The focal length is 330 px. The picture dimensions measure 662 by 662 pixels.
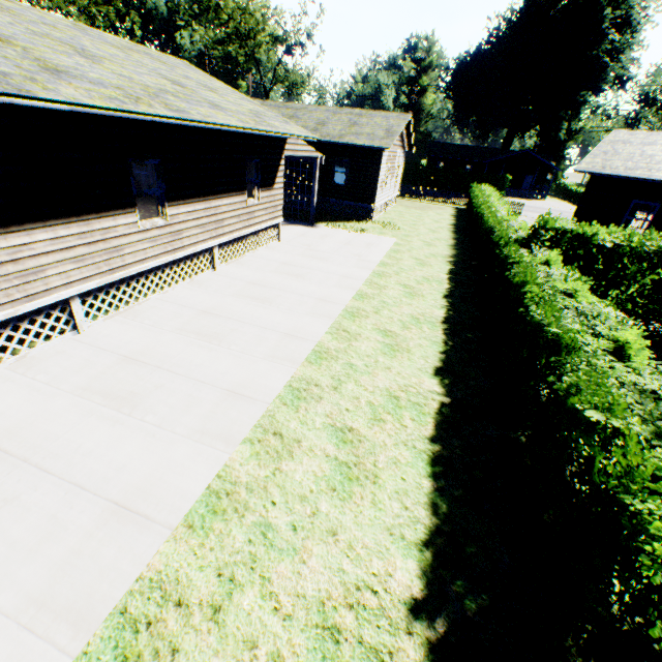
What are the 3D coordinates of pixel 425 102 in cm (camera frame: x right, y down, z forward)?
(1937, -4668, 6775)

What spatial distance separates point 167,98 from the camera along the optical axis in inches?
309

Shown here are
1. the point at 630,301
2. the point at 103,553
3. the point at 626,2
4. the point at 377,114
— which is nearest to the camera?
the point at 103,553

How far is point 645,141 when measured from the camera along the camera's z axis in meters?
17.1

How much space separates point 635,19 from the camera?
48.0 meters

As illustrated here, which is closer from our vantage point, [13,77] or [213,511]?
[213,511]

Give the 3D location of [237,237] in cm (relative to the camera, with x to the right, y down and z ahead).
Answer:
(-356, -356, 1257)

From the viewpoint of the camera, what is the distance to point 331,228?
19688 millimetres

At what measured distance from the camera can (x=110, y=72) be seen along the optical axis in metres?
7.41

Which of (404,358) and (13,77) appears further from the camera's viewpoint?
(404,358)

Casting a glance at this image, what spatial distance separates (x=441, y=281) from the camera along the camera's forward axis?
43.8 feet

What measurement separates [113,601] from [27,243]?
6154mm

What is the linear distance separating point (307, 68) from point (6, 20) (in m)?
68.8

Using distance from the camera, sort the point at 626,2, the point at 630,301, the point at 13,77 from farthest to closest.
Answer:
the point at 626,2 → the point at 630,301 → the point at 13,77

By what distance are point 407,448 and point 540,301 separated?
4.32 meters

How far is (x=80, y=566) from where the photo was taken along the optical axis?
145 inches

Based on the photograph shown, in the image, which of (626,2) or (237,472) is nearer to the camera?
(237,472)

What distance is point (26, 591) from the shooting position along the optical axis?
344cm

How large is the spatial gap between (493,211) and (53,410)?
732 inches

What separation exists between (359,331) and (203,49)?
97544 millimetres

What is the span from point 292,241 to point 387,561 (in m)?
14.4

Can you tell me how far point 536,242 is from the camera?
36.1 feet

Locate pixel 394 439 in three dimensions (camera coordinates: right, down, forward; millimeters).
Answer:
(1113, 1892, 5793)
